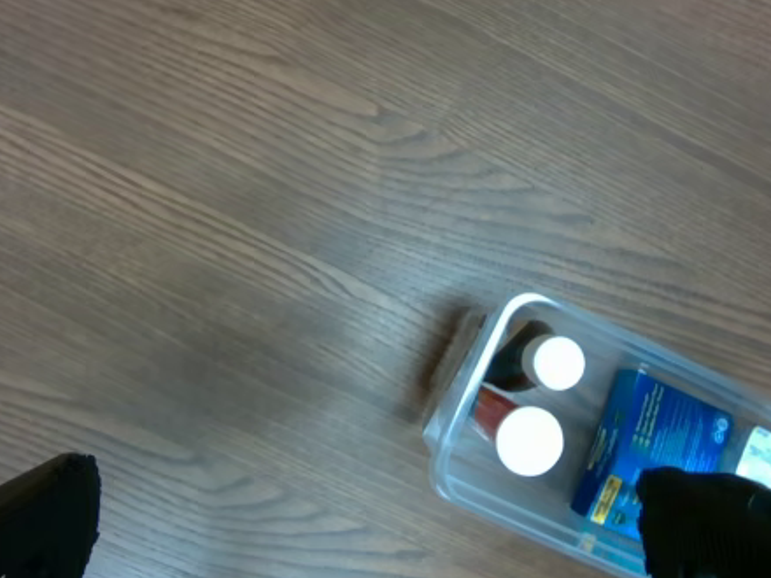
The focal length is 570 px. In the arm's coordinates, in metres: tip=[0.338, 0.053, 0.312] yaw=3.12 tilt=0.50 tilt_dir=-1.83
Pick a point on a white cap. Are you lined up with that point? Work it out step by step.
White cap: at (528, 437)
Spot straight below the gripper: (310, 347)
Gap right in the picture ≈ 0.105 m
Gap up in the picture ≈ -0.034 m
Picture right, in the arm's axes = (cos(yaw), sin(yaw)) = (cos(3.12), sin(3.12)) = (-1.000, 0.022)
Picture up, in the arm's axes = (-sin(yaw), cos(yaw)) = (-0.022, -1.000)
Move = gap right × picture right + gap up × picture up = 0.105 × (-1.000, 0.022) + (-0.034) × (-0.022, -1.000) = (-0.104, 0.036) m
Target = tip + move = (0.338, 0.053) + (-0.104, 0.036) = (0.234, 0.089) m
Length of the move = √((-0.104)² + 0.036²) = 0.110 m
Lined up (within 0.02 m)? 0.110 ≥ 0.02, so no
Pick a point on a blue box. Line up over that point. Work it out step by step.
Blue box: at (664, 428)
Spot straight below the gripper: (310, 347)
Gap right in the picture ≈ 0.250 m
Gap up in the picture ≈ -0.055 m
Picture right, in the arm's axes = (cos(yaw), sin(yaw)) = (cos(3.12), sin(3.12)) = (-1.000, 0.022)
Picture up, in the arm's axes = (-sin(yaw), cos(yaw)) = (-0.022, -1.000)
Move = gap right × picture right + gap up × picture up = 0.250 × (-1.000, 0.022) + (-0.055) × (-0.022, -1.000) = (-0.249, 0.060) m
Target = tip + move = (0.338, 0.053) + (-0.249, 0.060) = (0.089, 0.113) m
Length of the move = √((-0.249)² + 0.060²) = 0.256 m
Lined up before the move (within 0.02 m)? 0.256 ≥ 0.02, so no
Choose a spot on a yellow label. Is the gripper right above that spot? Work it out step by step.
Yellow label: at (614, 484)
Spot straight below the gripper: (310, 347)
Gap right in the picture ≈ 0.209 m
Gap up in the picture ≈ -0.092 m
Picture right, in the arm's axes = (cos(yaw), sin(yaw)) = (cos(3.12), sin(3.12)) = (-1.000, 0.022)
Picture up, in the arm's axes = (-sin(yaw), cos(yaw)) = (-0.022, -1.000)
Move = gap right × picture right + gap up × picture up = 0.209 × (-1.000, 0.022) + (-0.092) × (-0.022, -1.000) = (-0.207, 0.097) m
Target = tip + move = (0.338, 0.053) + (-0.207, 0.097) = (0.131, 0.150) m
Length of the move = √((-0.207)² + 0.097²) = 0.229 m
Lined up (within 0.02 m)? 0.229 ≥ 0.02, so no
